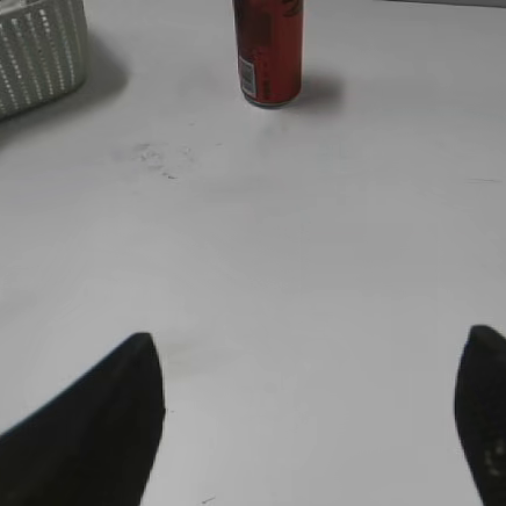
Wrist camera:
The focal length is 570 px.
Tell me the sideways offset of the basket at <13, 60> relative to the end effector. It's 22.5 centimeters to the left.
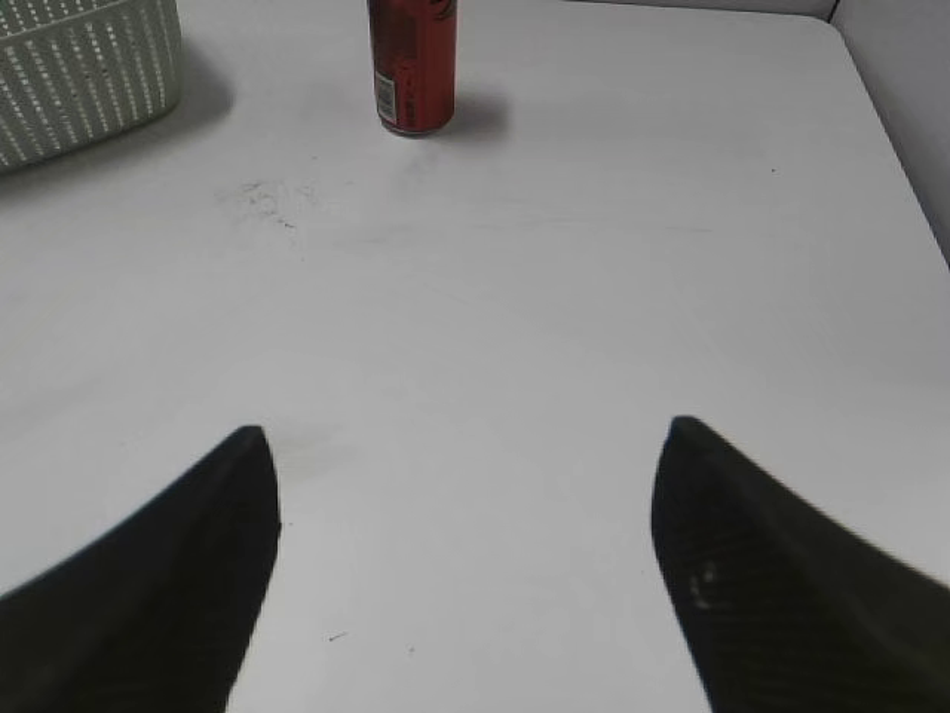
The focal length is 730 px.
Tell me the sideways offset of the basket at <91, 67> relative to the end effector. It's 22.2 centimeters to the left.
